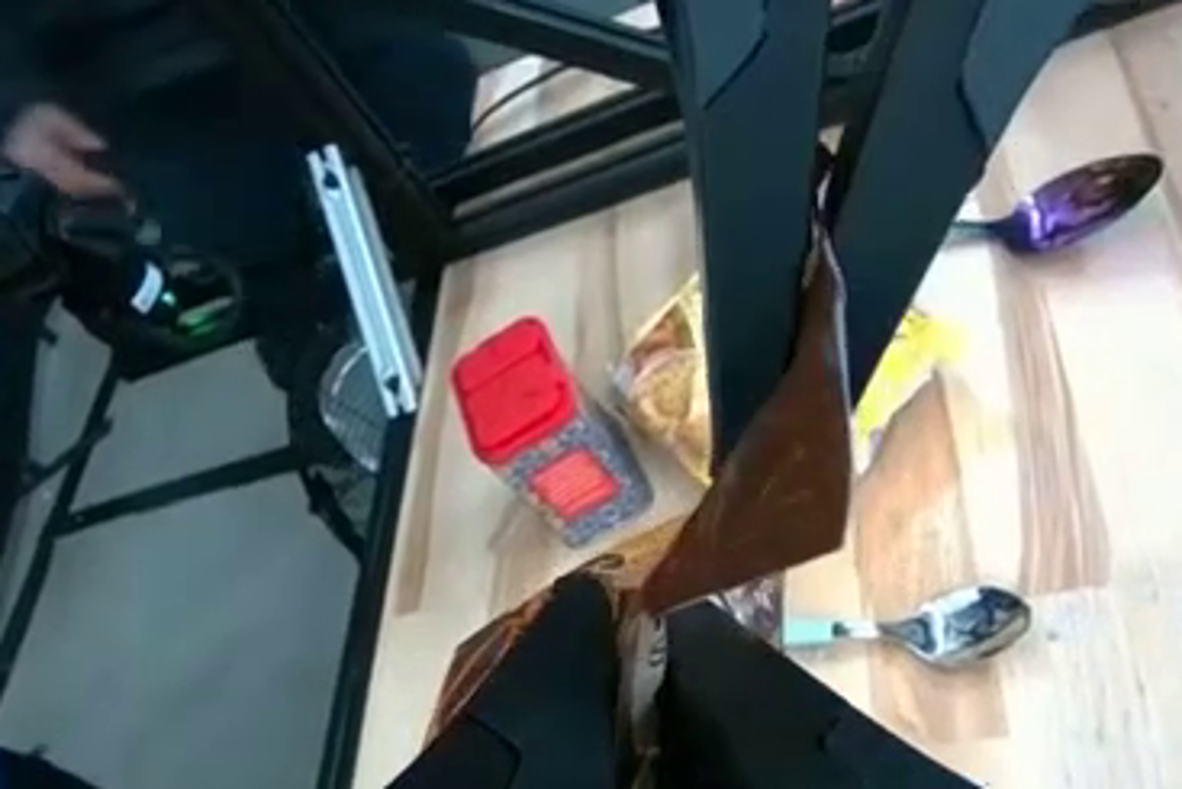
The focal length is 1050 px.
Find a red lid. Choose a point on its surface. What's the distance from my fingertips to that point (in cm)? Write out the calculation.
Where the fingertips would meet: pixel (642, 637), depth ≈ 10.9 cm
Red lid: pixel (516, 384), depth ≈ 43.0 cm
Ahead = object depth − fingertip depth = 43.0 − 10.9 = 32.1 cm
Right of the fingertips ≈ -2.0 cm
Down from the fingertips ≈ -4.8 cm
Total distance = √(ahead² + right² + down²) = √(32.1² + (-2.0)² + (-4.8)²) = 32.5 cm
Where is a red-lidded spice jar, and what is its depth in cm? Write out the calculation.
Position in the image: (552, 446)
Edges: (499, 474), (591, 404)
Size in the image = √((591 − 499)² + (474 − 404)²) = 116 px
Actual size ≈ 4.7 cm
Distance = focal length × actual size / size in the image = 1050 × 4.7 / 116 = 42.5 cm
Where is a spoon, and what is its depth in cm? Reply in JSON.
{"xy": [1096, 191], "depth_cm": 41.4}
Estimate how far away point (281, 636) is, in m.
1.739
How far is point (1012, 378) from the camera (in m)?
0.410
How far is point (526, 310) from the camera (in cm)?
58.2
